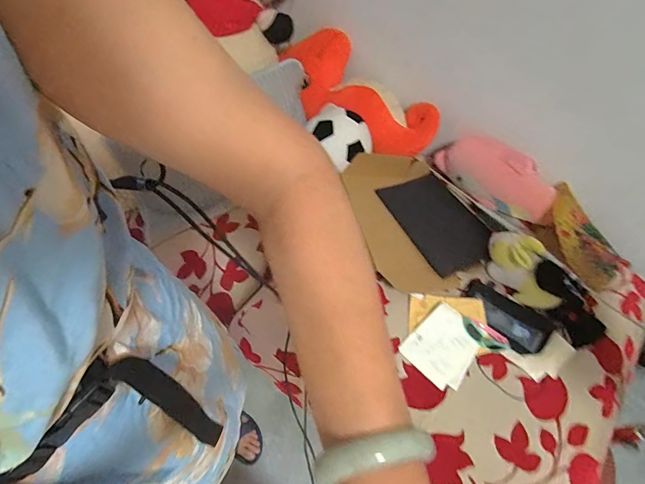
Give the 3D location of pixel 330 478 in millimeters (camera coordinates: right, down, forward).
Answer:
(4, 124, 192)

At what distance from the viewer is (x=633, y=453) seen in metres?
1.36

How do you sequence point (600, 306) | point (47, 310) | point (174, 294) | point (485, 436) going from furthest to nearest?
point (600, 306), point (485, 436), point (174, 294), point (47, 310)

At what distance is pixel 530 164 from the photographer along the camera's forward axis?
1070 mm

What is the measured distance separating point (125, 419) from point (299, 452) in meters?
0.97

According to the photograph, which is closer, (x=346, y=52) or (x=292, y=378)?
(x=292, y=378)

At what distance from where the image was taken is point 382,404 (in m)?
0.20

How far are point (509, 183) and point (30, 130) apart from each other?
1143 mm

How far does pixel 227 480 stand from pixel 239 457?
0.223ft

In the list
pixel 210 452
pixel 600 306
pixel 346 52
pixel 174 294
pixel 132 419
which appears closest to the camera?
pixel 132 419

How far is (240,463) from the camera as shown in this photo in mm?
1157

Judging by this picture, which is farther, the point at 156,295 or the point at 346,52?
the point at 346,52

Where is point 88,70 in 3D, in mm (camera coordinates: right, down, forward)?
(-108, -79, 168)

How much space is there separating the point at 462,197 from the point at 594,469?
756mm

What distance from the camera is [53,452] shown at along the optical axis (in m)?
0.29

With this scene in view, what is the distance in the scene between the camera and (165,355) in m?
0.42

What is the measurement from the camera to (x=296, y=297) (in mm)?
241

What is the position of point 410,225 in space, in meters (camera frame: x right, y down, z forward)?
(0.321, -0.060, 1.329)

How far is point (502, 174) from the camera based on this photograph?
3.543ft

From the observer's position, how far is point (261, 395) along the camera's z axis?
1233 mm

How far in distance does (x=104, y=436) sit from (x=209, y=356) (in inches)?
8.31

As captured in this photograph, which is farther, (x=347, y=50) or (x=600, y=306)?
(x=347, y=50)

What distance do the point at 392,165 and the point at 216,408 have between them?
86.3 centimetres
